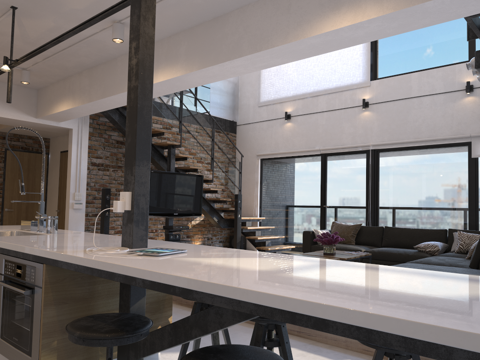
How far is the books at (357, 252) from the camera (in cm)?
565.7
